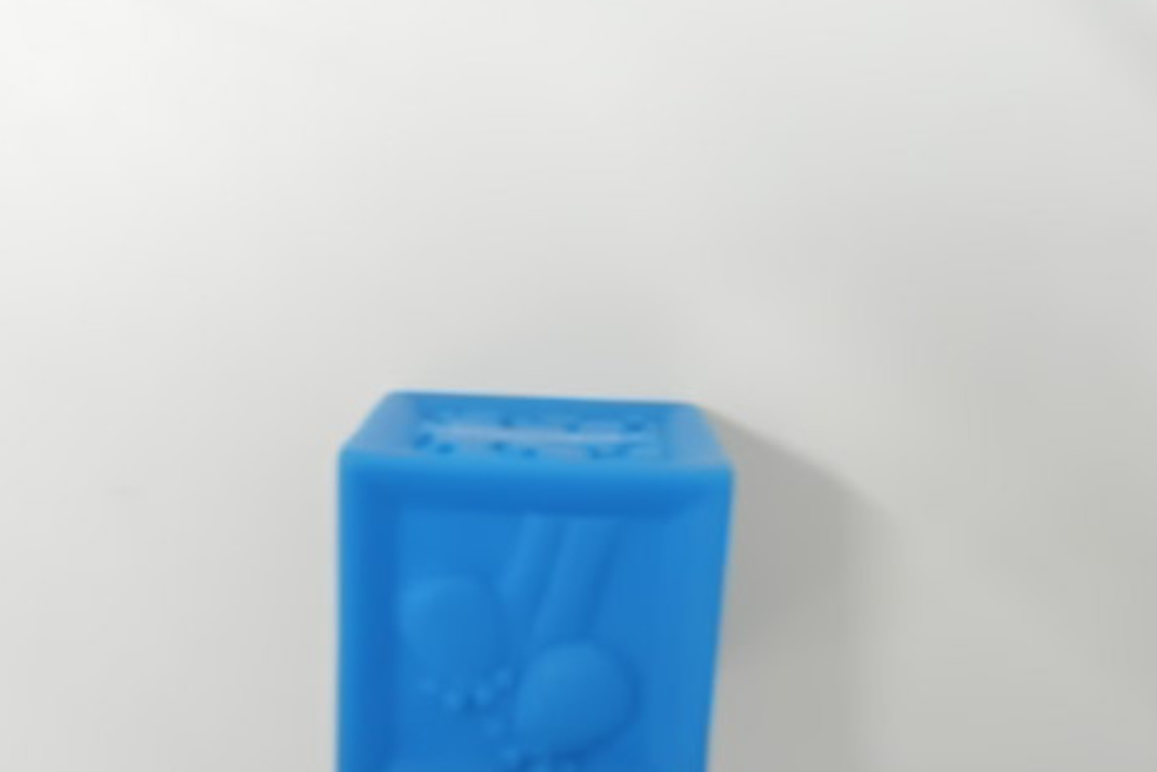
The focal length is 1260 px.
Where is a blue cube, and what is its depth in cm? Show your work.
Pixel: (533, 540)
Opposite edges: (339, 602), (719, 618)
Size in the image = sqrt((719 - 339)^2 + (618 - 602)^2) = 380 px
Actual size ≈ 5.3 cm
Depth = focal length * actual size / size in the image = 1260 * 5.3 / 380 = 17.6 cm
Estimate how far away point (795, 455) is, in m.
0.221
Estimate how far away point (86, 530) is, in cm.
22.2
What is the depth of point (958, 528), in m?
0.224
